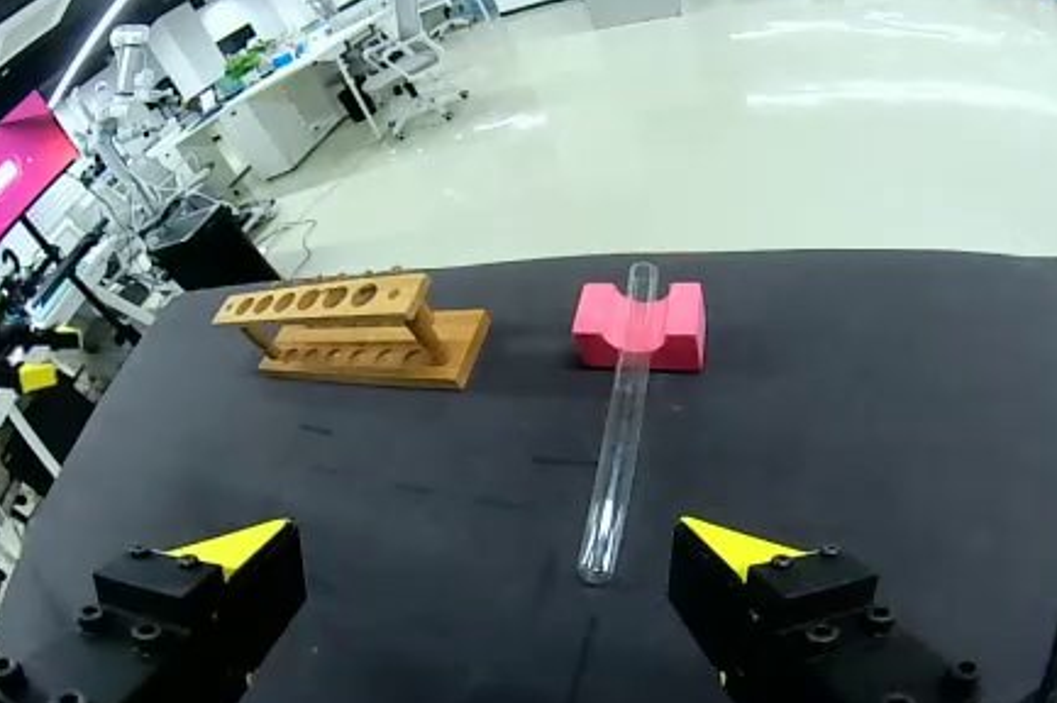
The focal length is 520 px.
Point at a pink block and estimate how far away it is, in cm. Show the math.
Position in the image: (674, 338)
Opposite edges: (574, 327), (704, 327)
Apparent size = 704 - 574 = 130 px
True size ≈ 8.0 cm
Distance from the camera = focal length × true size / apparent size = 520 × 8.0 / 130 = 32.0 cm
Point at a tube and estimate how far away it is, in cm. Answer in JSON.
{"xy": [626, 406], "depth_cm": 30.3}
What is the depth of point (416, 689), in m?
0.238
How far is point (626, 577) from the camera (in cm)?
24.4
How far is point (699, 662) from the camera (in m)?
0.200
